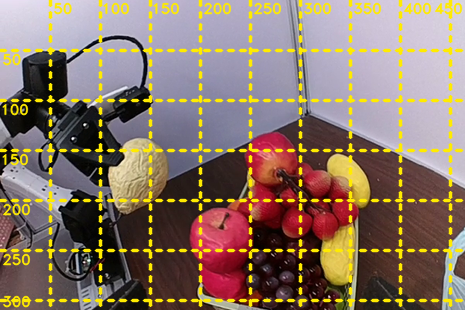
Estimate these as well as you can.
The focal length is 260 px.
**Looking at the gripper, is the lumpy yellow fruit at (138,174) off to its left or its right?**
left

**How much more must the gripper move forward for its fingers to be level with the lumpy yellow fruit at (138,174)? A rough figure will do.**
approx. 6 in

